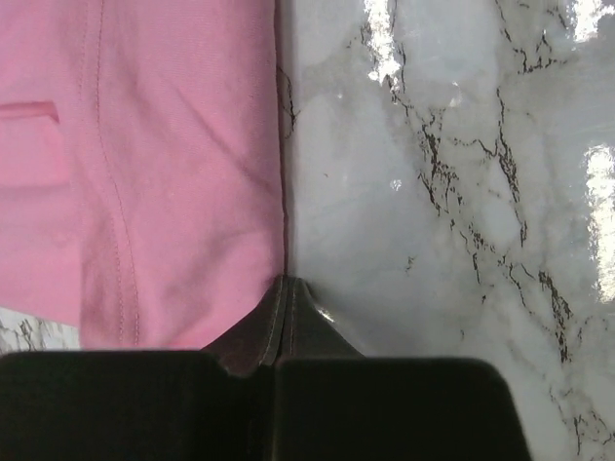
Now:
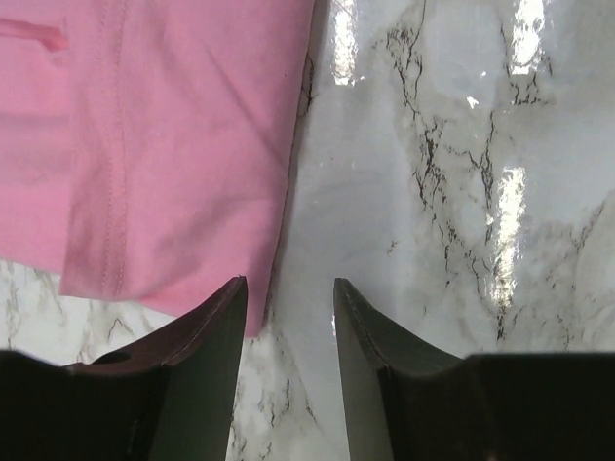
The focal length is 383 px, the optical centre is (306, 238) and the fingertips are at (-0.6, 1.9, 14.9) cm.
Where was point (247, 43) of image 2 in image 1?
[209, 73]
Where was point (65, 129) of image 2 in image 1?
[69, 192]
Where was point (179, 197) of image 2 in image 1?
[176, 241]
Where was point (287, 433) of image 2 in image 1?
out of view
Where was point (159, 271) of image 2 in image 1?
[171, 319]
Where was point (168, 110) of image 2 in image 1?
[150, 156]
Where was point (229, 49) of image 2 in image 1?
[194, 83]
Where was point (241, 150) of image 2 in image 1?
[223, 183]
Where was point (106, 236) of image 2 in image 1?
[118, 290]
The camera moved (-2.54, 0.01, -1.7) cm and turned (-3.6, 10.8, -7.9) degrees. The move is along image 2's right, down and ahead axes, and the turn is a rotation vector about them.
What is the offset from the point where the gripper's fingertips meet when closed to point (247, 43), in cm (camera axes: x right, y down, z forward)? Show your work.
In image 1: (209, 73)
Lens distortion: small
With the camera's turn undone = (209, 73) rotated by (3.6, -10.8, 7.9) degrees = (152, 13)
Shift in x = 152 − 247 = -95 px
Pixels from centre = 152 − 306 = -154 px
Depth = (focal length × move right − pixels from centre × move ahead) ÷ shift = (383 × (-2.54) − (-154) × (-1.7)) ÷ (-95) = (-972.82 − 261.8) ÷ (-95) = -1234.62 ÷ (-95) = 13.0 cm
Right of the camera = (x − centre x) × depth ÷ focal length = (247 − 306) × 13.0 ÷ 383 = -2.0 cm
Down from the camera = (y − centre y) × depth ÷ focal length = (43 − 238) × 13.0 ÷ 383 = -6.6 cm
From the fingertips = (right, down, depth) − fingertips = (-2.0, -6.6, 13.0) − (-0.6, 1.9, 14.9) = (-1.4, -8.5, -1.9) cm
If I closed now, would that point be between the fingertips? no
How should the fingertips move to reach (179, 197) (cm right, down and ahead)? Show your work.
In image 1: (176, 241)
Lens distortion: small
With the camera's turn undone = (176, 241) rotated by (3.6, -10.8, 7.9) degrees = (91, 191)
Shift in x = 91 − 179 = -88 px
Pixels from centre = 91 − 306 = -215 px
Depth = (focal length × move right − pixels from centre × move ahead) ÷ shift = (383 × (-2.54) − (-215) × (-1.7)) ÷ (-88) = (-972.82 − 365.5) ÷ (-88) = -1338.32 ÷ (-88) = 15.2 cm
Right of the camera = (x − centre x) × depth ÷ focal length = (179 − 306) × 15.2 ÷ 383 = -5.0 cm
Down from the camera = (y − centre y) × depth ÷ focal length = (197 − 238) × 15.2 ÷ 383 = -1.6 cm
From the fingertips = (right, down, depth) − fingertips = (-5.0, -1.6, 15.2) − (-0.6, 1.9, 14.9) = (-4.4, -3.5, 0.3) cm
If I closed now, would that point be between the fingertips? no
